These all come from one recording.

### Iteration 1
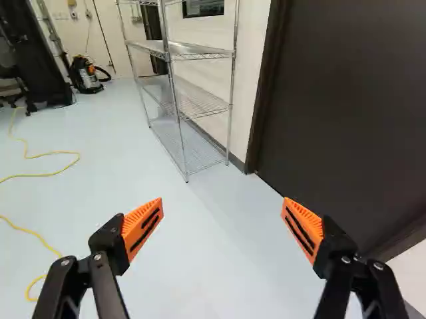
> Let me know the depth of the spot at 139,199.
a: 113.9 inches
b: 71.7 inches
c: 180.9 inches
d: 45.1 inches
d
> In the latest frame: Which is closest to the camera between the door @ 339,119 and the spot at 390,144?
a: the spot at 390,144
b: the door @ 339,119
a
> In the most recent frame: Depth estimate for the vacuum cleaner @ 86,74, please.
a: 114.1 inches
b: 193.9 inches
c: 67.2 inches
a

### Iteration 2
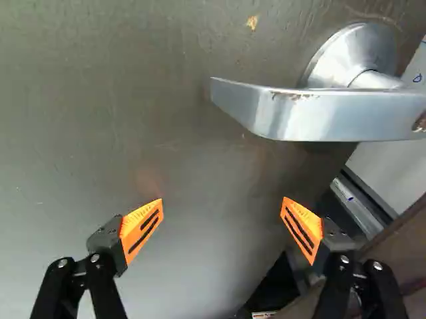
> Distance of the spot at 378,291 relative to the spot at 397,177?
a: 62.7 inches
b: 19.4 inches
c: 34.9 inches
b
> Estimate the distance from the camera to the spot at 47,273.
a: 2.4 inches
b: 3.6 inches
b
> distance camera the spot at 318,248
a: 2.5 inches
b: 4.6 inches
b
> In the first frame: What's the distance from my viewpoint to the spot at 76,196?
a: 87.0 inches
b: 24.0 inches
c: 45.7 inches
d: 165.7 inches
c
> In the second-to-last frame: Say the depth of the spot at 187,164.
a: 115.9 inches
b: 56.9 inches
b
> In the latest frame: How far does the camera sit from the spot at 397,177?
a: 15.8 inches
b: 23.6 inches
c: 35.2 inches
a
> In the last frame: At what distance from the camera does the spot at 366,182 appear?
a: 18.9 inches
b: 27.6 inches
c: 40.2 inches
a
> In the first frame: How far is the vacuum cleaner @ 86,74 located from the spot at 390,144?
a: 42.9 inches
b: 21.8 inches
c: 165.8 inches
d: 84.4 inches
c
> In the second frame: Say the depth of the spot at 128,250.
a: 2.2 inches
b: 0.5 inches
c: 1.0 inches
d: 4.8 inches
d
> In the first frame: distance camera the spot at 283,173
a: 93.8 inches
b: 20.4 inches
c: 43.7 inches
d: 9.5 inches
c
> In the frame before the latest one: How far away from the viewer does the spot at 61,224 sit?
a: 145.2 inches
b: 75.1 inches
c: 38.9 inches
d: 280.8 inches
c
